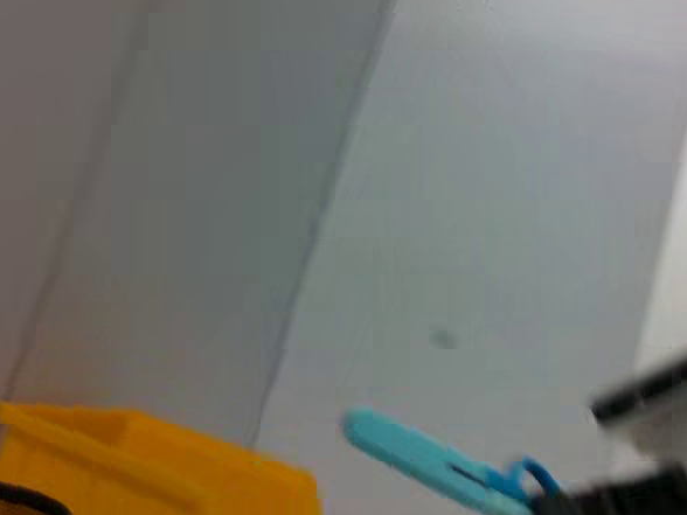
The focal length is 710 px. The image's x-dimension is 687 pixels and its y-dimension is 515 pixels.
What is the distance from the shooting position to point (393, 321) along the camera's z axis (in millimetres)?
858

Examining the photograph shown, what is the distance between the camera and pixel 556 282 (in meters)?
0.803

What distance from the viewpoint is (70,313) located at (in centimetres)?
55.6

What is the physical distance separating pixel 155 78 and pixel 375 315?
1.333 ft

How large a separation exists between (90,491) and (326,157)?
1.777 ft

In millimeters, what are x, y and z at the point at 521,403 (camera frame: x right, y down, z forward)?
(195, 160, 787)

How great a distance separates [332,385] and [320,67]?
37.9 cm

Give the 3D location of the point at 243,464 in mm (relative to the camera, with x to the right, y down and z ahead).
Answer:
(-77, 160, 550)

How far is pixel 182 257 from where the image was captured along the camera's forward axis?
2.201 ft

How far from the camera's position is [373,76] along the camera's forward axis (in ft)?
3.073

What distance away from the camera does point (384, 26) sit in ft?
3.096

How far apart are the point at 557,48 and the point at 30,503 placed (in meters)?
0.750

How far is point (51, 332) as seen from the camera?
1.781 ft

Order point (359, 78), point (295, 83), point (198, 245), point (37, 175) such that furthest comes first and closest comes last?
point (359, 78) → point (295, 83) → point (198, 245) → point (37, 175)

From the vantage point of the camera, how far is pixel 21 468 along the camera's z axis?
47.5cm

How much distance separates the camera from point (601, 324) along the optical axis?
77.9cm

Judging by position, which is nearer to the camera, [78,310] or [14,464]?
[14,464]

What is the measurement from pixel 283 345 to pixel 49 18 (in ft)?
1.691

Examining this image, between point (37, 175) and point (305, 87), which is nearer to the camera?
point (37, 175)

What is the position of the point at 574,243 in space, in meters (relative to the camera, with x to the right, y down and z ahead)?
(0.258, -0.016, 0.806)

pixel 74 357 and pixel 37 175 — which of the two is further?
pixel 74 357

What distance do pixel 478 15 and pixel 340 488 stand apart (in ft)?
1.988

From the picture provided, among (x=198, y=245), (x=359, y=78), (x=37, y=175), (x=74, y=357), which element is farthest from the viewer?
(x=359, y=78)
